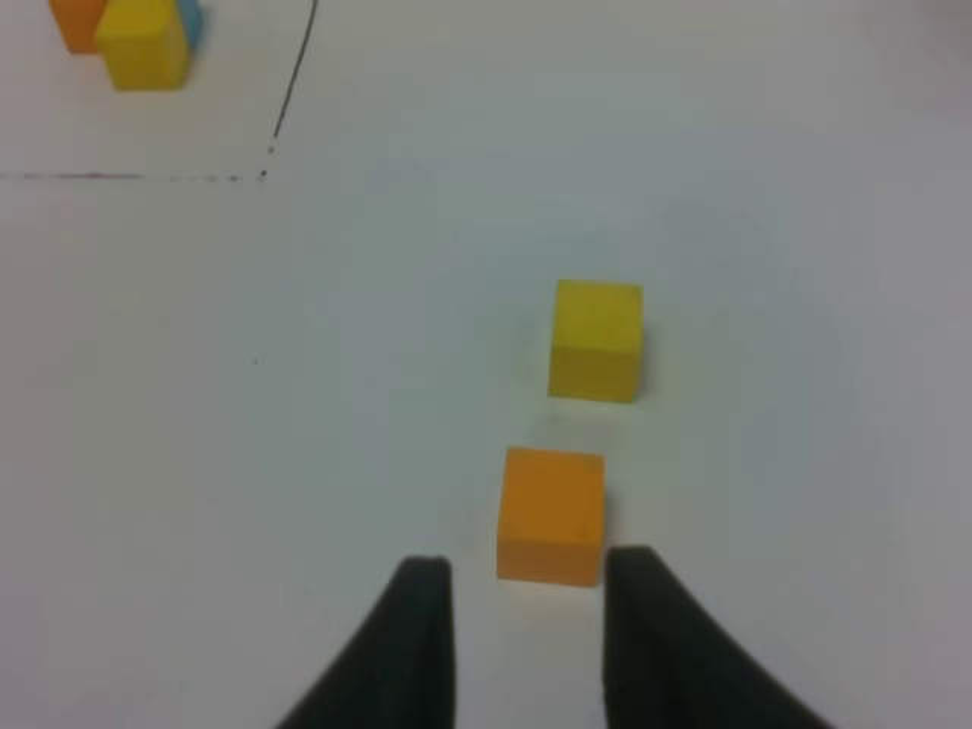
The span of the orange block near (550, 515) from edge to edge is 4.1 centimeters.
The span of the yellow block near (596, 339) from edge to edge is 4.1 centimeters.
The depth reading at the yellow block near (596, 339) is 41.3 centimeters.
